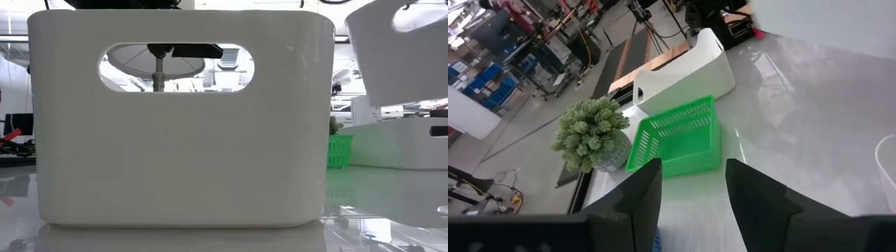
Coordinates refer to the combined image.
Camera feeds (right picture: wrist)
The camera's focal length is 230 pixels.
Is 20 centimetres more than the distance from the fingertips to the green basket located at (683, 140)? No.
